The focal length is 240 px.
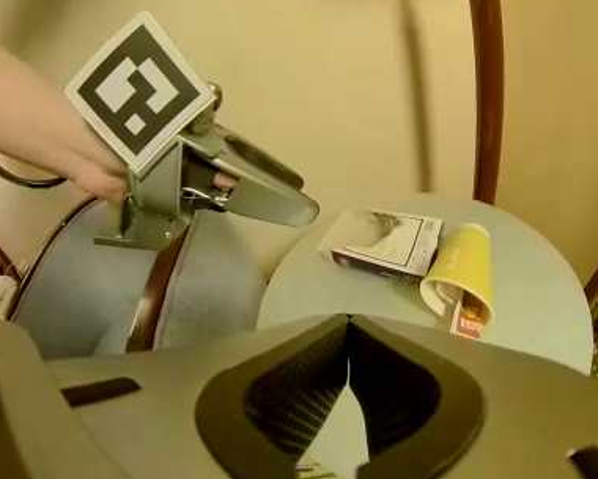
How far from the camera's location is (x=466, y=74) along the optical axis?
1.679 ft

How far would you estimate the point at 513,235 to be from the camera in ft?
1.012

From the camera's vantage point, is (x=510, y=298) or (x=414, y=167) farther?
(x=414, y=167)

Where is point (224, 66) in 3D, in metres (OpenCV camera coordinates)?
(-0.215, -0.431, 0.516)

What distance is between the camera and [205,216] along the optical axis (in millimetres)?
486

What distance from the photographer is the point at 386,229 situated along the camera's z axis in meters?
0.388

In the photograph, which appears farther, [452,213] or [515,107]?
[515,107]

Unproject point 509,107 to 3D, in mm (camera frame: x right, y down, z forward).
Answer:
(713, -430, 529)

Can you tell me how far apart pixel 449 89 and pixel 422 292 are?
0.682 metres

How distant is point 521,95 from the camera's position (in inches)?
17.80

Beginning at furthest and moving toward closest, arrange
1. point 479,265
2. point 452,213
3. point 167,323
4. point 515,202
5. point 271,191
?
1. point 515,202
2. point 452,213
3. point 167,323
4. point 479,265
5. point 271,191

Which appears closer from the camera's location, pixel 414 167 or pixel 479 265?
pixel 479 265

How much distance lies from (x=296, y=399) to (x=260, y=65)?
2.198ft

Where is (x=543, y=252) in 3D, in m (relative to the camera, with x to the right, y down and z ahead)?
(0.383, 0.043, 0.262)

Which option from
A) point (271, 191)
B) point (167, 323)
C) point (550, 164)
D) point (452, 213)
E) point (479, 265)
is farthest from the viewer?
point (550, 164)

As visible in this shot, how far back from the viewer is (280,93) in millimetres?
569

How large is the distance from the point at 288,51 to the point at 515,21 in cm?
70.6

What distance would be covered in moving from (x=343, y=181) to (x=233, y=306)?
1.662ft

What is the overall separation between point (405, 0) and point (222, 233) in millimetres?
766

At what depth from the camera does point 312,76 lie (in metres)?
0.540

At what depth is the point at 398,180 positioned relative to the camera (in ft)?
2.528

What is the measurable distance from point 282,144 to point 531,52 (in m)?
0.820

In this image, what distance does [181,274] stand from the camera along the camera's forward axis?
382mm
